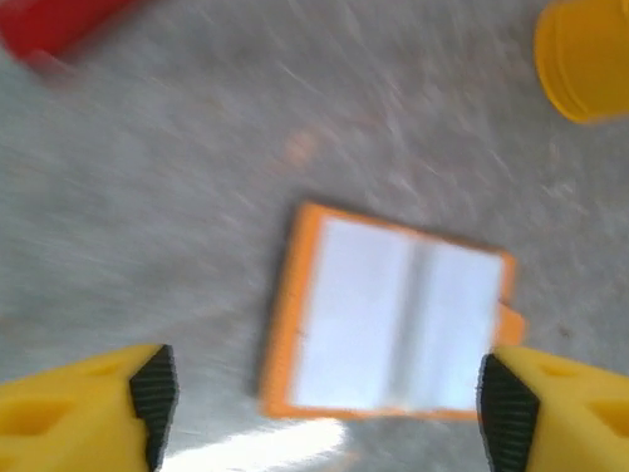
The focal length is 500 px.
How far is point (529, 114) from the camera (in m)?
0.34
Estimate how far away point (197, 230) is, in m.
0.23
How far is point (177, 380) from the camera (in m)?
0.23
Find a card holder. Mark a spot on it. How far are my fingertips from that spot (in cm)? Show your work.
Where the fingertips would meet: at (326, 368), depth ≈ 9.4 cm
Card holder: at (396, 324), depth ≈ 27.0 cm
Ahead = object depth − fingertip depth = 27.0 − 9.4 = 17.6 cm
Right of the fingertips ≈ 4.0 cm
Down from the fingertips ≈ 4.1 cm
Total distance = √(ahead² + right² + down²) = √(17.6² + 4.0² + 4.1²) = 18.5 cm
